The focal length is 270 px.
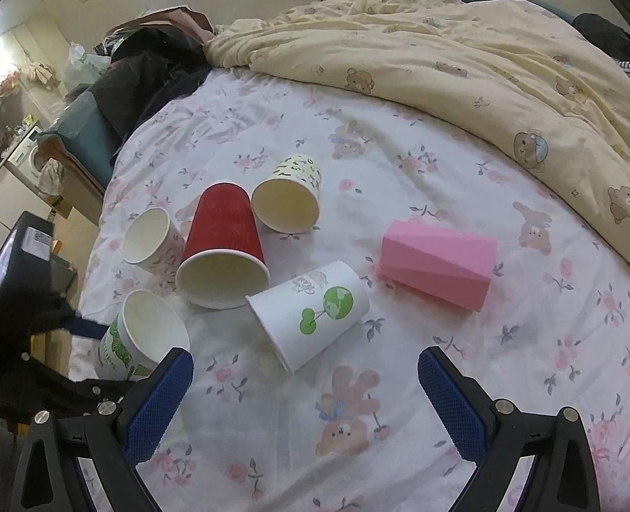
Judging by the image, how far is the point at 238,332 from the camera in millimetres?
255

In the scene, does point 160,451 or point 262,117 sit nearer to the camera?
point 160,451

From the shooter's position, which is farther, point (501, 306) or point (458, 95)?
point (458, 95)

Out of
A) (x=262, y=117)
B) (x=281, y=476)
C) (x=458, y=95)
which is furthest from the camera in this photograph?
(x=262, y=117)

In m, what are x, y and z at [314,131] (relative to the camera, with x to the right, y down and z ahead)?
(0.000, -0.193, 0.394)

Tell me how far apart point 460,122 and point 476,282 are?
0.25m

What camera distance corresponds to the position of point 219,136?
44.1 centimetres

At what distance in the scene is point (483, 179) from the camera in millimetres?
269

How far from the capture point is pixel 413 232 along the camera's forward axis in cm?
21.7

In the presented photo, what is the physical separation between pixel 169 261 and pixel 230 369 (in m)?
0.13

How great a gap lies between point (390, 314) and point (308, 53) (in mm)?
497

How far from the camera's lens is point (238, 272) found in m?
0.24

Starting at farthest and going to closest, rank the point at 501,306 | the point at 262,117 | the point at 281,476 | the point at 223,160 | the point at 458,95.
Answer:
the point at 262,117
the point at 223,160
the point at 458,95
the point at 501,306
the point at 281,476

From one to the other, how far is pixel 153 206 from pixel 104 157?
0.28 m

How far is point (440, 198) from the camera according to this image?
0.905ft

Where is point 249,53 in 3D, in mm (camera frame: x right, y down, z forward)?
(-163, -530, 554)

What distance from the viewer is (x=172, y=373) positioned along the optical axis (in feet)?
0.28

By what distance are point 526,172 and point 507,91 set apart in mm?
128

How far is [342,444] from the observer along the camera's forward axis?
6.91 inches

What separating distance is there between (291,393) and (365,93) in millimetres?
451

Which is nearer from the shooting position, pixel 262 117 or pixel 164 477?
pixel 164 477

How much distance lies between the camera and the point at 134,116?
0.56 m

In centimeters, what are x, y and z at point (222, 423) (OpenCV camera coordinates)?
(-8.4, 15.2, 20.6)
